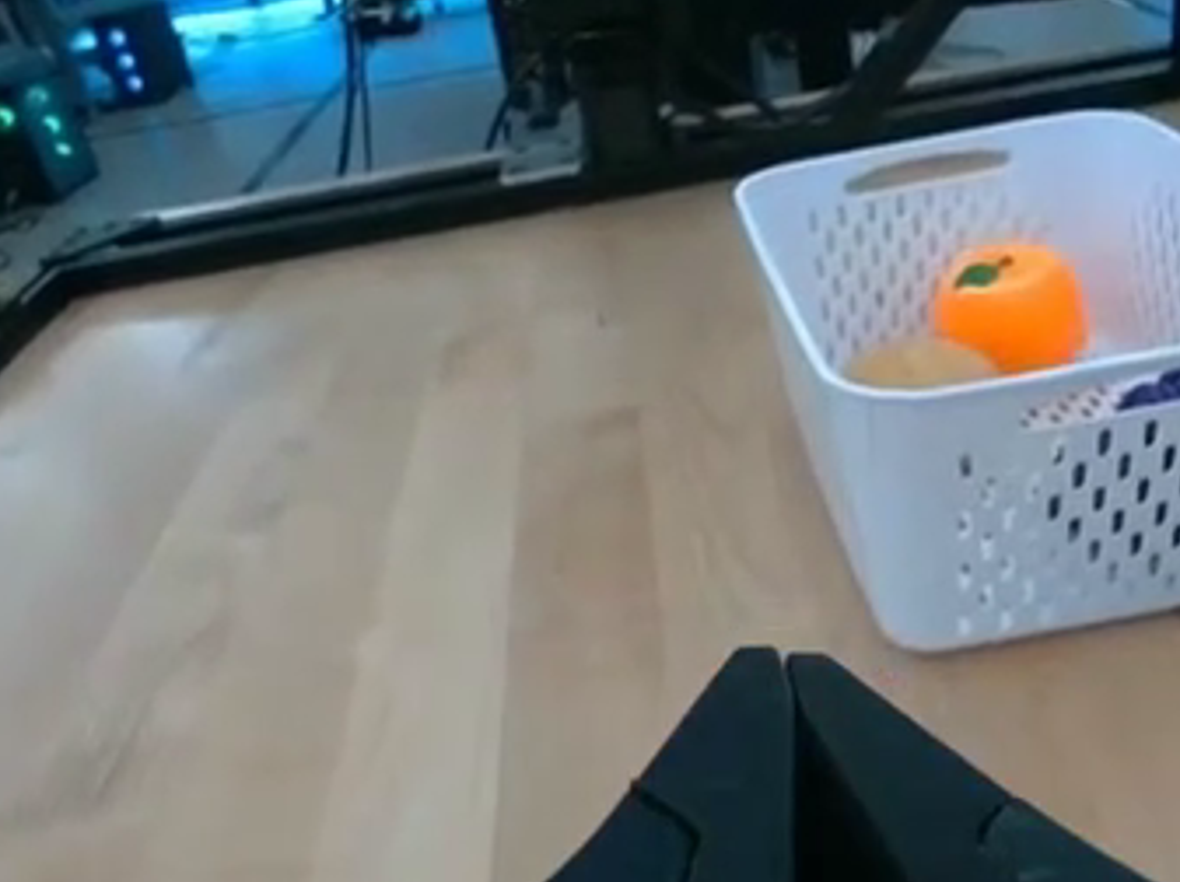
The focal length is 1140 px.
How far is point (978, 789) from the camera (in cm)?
7.6
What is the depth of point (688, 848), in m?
0.068
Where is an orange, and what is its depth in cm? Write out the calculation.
Pixel: (1006, 299)
Endpoints: (931, 319), (1081, 297)
Apparent span = √((1081 − 931)² + (319 − 297)²) = 152 px
True span ≈ 5.3 cm
Distance from the camera = focal length × true span ÷ apparent span = 1140 × 5.3 ÷ 152 = 39.8 cm
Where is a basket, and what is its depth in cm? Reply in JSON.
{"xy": [1045, 509], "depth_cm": 28.7}
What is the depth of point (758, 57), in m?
1.075
